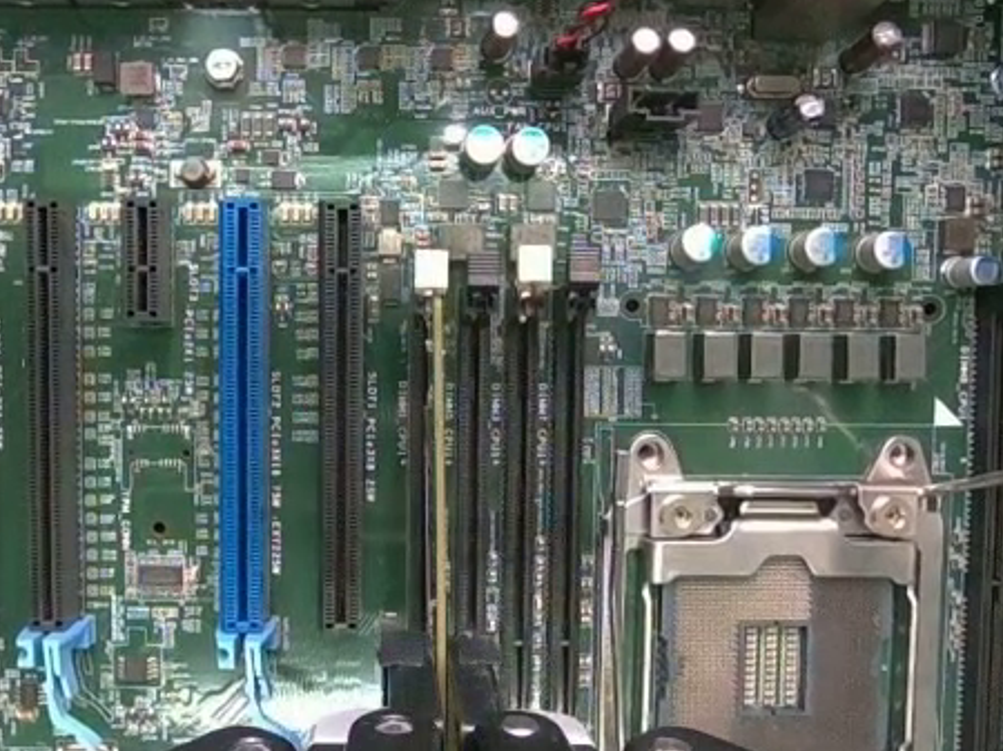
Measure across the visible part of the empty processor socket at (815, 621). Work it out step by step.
Actual size ~ 6.7 cm
Edge pixels: (646, 619), (940, 624)
Size in pixels = sqrt((940 - 646)**2 + (624 - 619)**2) = 294 px
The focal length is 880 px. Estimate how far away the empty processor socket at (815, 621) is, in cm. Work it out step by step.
Depth = focal length * actual size / size in pixels = 880 * 6.7 / 294 = 20.1 cm
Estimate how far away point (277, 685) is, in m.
0.194
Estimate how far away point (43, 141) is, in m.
0.188
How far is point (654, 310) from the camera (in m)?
0.190
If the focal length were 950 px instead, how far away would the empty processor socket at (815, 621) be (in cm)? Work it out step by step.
Depth = focal length * actual size / size in pixels = 950 * 6.7 / 294 = 21.6 cm
